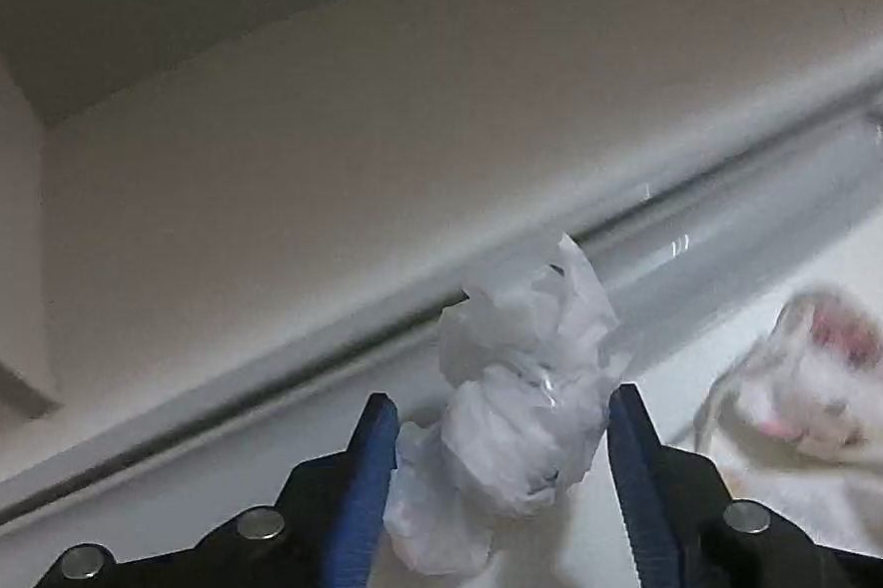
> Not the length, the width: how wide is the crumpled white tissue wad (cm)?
3.0 cm
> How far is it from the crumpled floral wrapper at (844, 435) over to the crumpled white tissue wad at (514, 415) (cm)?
10.1 cm
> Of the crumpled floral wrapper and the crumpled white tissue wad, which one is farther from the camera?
the crumpled floral wrapper
